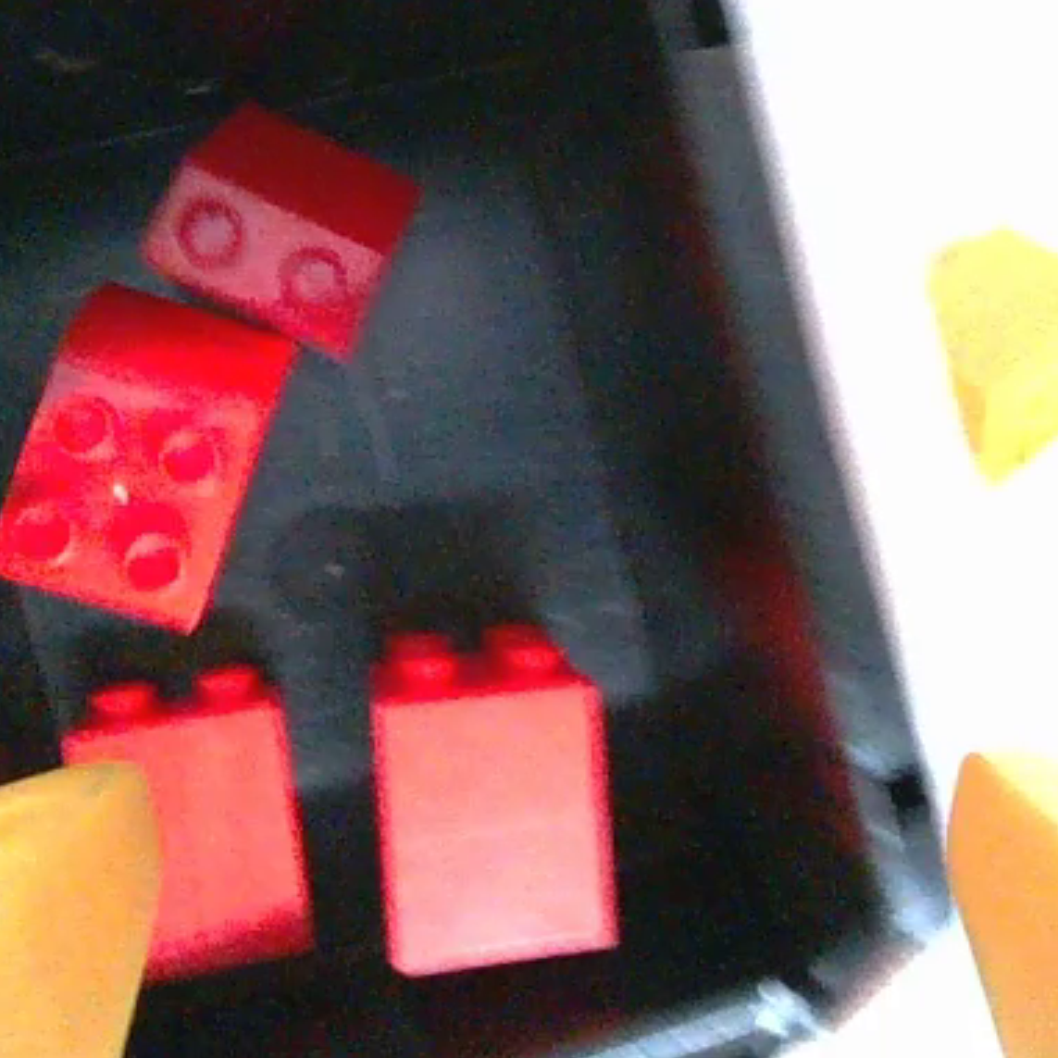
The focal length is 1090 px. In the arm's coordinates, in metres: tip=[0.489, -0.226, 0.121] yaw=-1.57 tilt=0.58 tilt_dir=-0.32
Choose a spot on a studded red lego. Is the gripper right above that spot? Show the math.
Studded red lego: at (490, 740)
Spot straight below the gripper: (463, 691)
Error right in the image ≈ 0.004 m
Error up in the image ≈ -0.007 m
Image right, in the arm's axes = (cos(yaw), sin(yaw)) = (cos(-1.57), sin(-1.57)) = (0.001, -1.000)
Image up, in the arm's axes = (-sin(yaw), cos(yaw)) = (1.000, 0.001)
Move = error right × image right + error up × image up = 0.004 × (0.001, -1.000) + (-0.007) × (1.000, 0.001) = (-0.007, -0.004) m
Target = tip + move = (0.489, -0.226) + (-0.007, -0.004) = (0.482, -0.230) m
Length of the move = √((-0.007)² + (-0.004)²) = 0.008 m
Lined up (within 0.02 m)? 0.008 < 0.02, so yes
